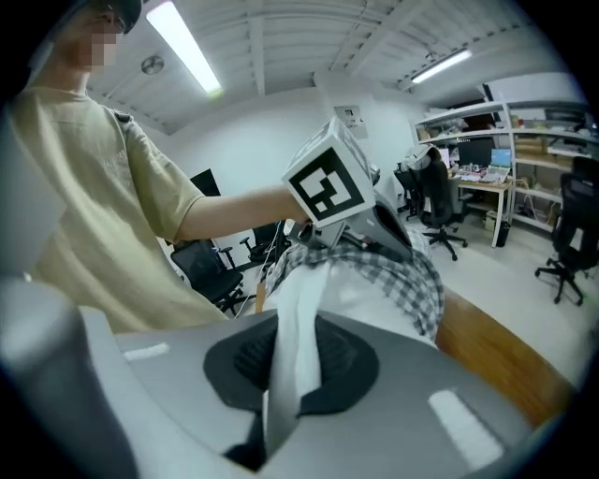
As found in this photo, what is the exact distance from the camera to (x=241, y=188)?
6.447ft
